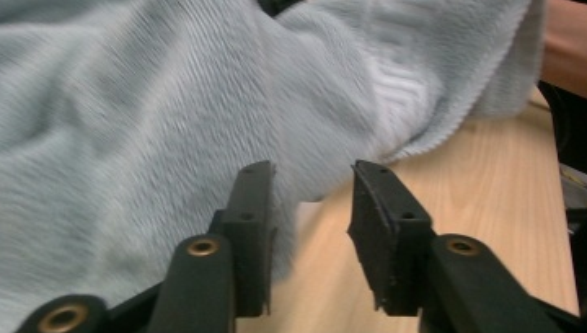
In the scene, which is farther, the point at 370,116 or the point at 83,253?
the point at 370,116

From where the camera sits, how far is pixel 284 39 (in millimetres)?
182

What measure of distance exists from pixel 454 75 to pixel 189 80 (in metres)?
0.17

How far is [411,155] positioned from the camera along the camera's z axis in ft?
0.81

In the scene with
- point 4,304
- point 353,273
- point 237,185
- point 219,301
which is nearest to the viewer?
point 219,301

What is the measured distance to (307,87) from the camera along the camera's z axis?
0.606 feet

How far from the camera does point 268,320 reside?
0.15m

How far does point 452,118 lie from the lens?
0.23 meters

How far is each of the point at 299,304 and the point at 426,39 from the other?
180 mm

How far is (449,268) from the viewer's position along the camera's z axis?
0.07 metres

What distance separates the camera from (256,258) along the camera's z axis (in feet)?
0.24

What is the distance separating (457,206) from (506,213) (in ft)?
0.12

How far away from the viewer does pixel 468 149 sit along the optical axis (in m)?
0.27

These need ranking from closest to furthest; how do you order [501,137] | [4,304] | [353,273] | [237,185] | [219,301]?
[219,301], [237,185], [4,304], [353,273], [501,137]

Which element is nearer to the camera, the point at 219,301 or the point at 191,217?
the point at 219,301

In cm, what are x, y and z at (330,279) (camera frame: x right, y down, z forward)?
(1.7, 5.3, 16.6)

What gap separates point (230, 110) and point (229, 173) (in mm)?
27

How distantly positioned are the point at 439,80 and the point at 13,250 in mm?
248

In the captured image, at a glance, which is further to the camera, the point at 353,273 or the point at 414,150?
the point at 414,150

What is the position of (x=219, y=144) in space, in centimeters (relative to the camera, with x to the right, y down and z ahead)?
(-3.1, -0.9, 14.8)

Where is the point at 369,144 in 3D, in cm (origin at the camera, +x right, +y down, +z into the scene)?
(4.3, -1.3, 20.3)

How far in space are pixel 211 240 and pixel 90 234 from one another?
0.10 m

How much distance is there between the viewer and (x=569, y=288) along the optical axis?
202mm
